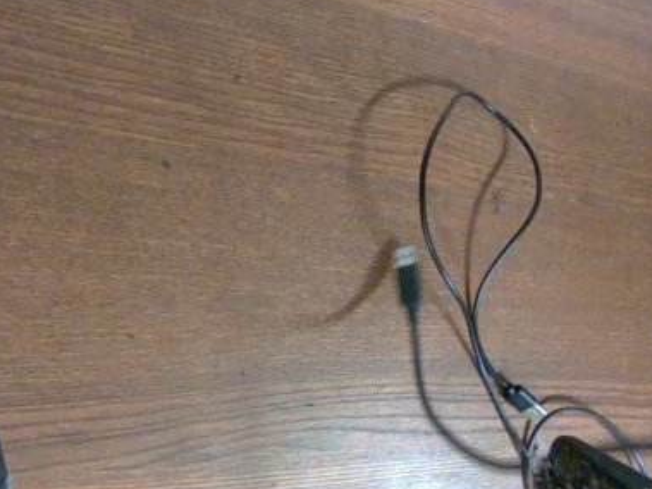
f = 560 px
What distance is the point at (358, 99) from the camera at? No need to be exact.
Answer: The z-distance from the camera to the point at (358, 99) is 14 inches.
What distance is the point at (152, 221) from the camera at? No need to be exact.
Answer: The z-distance from the camera to the point at (152, 221) is 11 inches.
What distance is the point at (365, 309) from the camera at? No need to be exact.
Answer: The z-distance from the camera to the point at (365, 309) is 14 inches.
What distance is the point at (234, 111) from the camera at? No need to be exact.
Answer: The z-distance from the camera to the point at (234, 111) is 12 inches.
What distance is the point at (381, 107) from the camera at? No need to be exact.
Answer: The z-distance from the camera to the point at (381, 107) is 14 inches.
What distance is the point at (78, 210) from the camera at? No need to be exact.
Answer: The z-distance from the camera to the point at (78, 210) is 11 inches.
